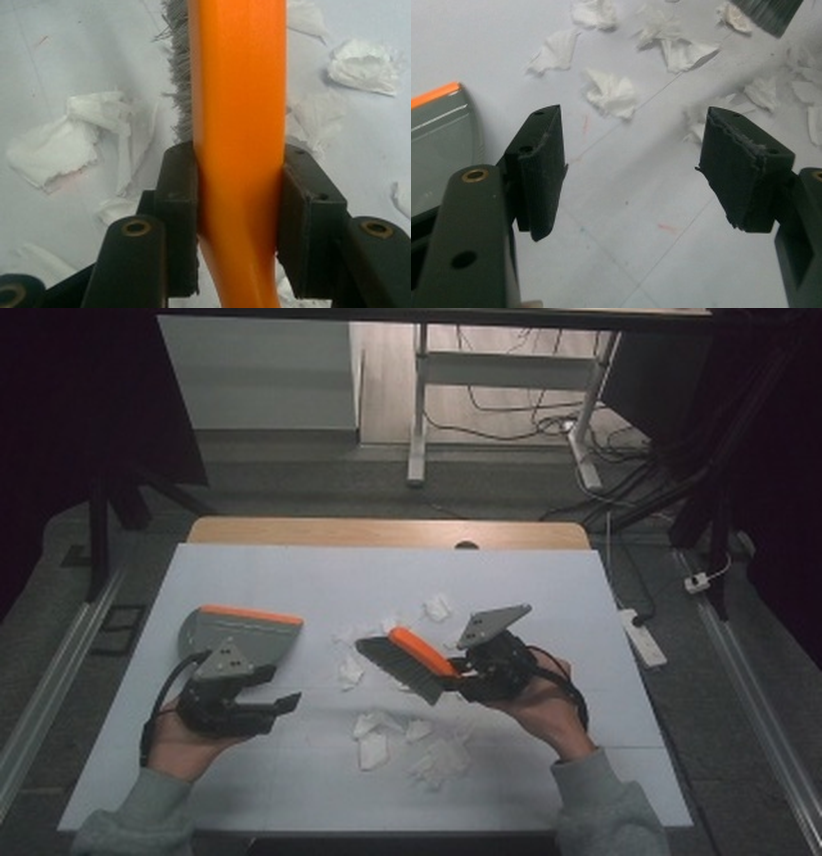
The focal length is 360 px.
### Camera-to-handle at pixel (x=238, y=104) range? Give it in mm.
86 mm or so.

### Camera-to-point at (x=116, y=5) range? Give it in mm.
272 mm or so.

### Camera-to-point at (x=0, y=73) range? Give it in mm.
242 mm or so.

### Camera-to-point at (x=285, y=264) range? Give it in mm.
88 mm or so.

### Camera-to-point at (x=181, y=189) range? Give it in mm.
81 mm or so.

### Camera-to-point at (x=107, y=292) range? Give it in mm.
54 mm or so.

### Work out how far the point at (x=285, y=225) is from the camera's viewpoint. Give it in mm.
It's roughly 88 mm from the lens.

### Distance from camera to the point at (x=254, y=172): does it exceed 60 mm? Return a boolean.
true

